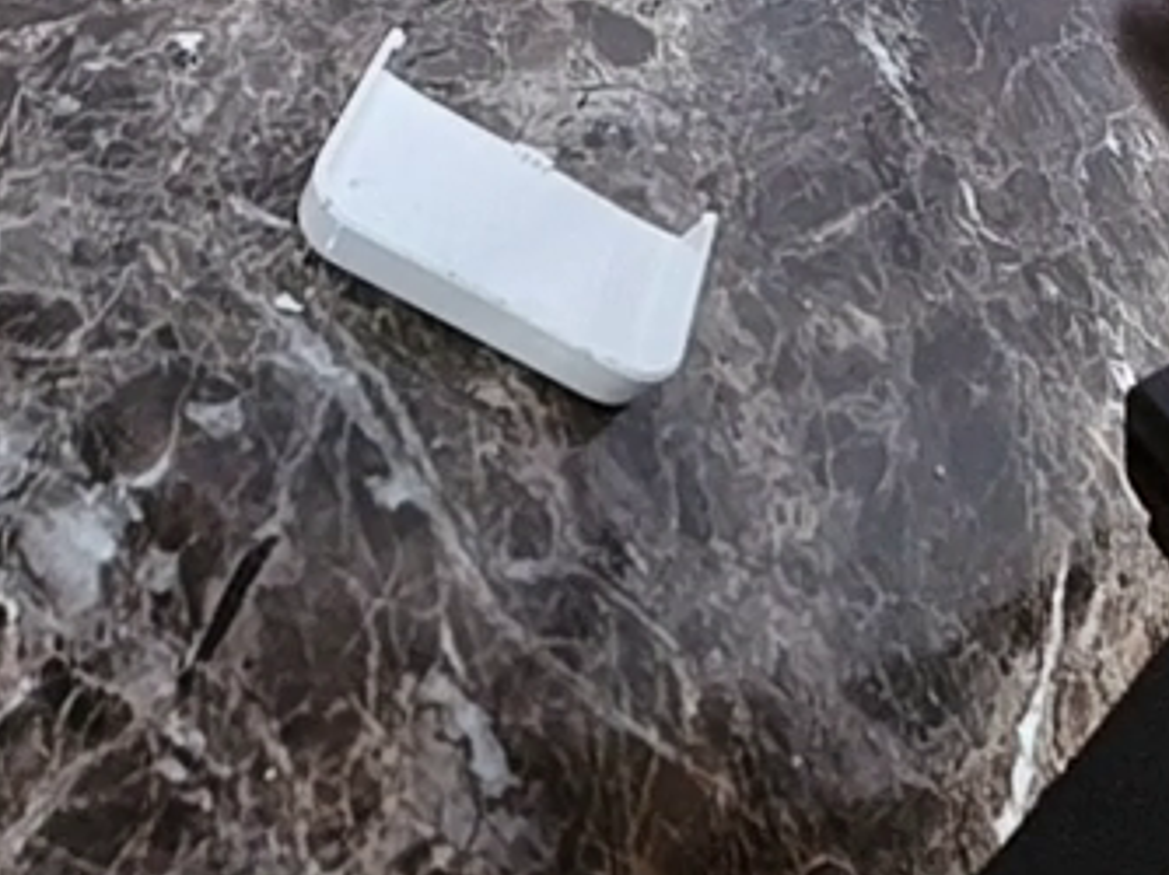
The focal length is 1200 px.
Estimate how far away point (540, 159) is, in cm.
17.0
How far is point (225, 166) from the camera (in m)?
0.15
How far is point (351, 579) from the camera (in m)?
0.14
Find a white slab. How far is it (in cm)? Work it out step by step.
Position in the image: (446, 215)
Endpoints: (335, 129), (689, 336)
Size in the image = √((689 − 335)² + (336 − 129)²) = 410 px
True size ≈ 5.5 cm
Depth = focal length × true size / size in the image = 1200 × 5.5 / 410 = 16.1 cm
